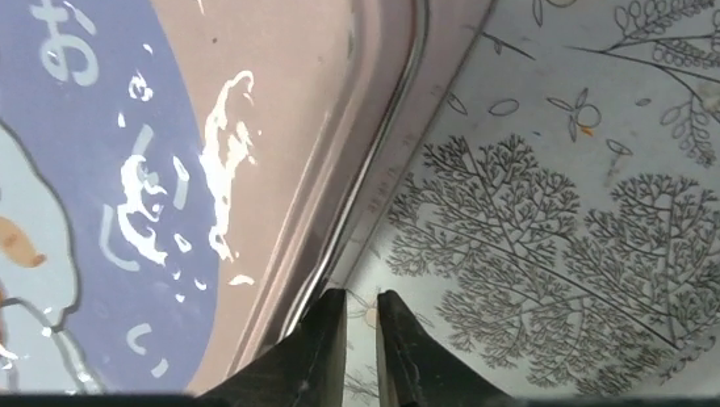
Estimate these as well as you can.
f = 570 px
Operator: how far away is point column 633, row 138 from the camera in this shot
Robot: 13 cm
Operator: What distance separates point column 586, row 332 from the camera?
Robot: 16 cm
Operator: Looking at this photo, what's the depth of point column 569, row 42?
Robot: 13 cm
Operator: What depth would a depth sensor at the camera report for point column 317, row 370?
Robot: 9 cm
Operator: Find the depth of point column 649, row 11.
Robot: 12 cm
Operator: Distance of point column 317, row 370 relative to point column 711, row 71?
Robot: 10 cm
